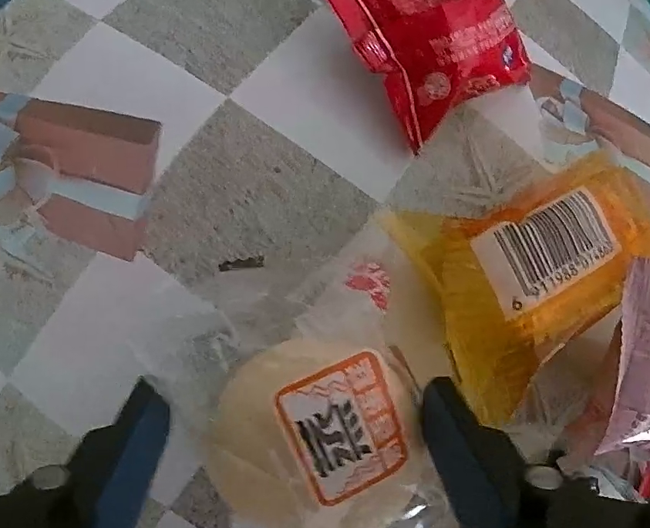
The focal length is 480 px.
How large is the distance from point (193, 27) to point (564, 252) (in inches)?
5.95

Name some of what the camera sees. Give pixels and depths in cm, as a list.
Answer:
- red packet (429, 35): 13.8 cm
- orange packet (533, 266): 11.8 cm

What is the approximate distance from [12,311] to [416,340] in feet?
0.409

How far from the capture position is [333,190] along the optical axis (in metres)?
0.157

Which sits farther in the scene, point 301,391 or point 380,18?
point 380,18

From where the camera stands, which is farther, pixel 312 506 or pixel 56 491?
pixel 312 506

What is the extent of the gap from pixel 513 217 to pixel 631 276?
0.146 ft

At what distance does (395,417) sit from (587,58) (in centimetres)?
21.0

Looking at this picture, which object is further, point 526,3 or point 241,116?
point 526,3

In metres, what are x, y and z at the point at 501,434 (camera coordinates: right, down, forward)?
(0.037, 0.035, 0.090)

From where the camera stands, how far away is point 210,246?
145mm

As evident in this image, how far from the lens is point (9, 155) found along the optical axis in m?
0.137

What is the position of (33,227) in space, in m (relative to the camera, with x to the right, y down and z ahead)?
(-0.095, -0.012, 0.134)

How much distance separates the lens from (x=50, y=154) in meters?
0.140

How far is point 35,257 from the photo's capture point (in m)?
0.133

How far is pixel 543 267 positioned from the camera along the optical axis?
0.387 ft

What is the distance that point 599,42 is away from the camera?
0.682 ft

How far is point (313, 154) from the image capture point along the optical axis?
0.520ft
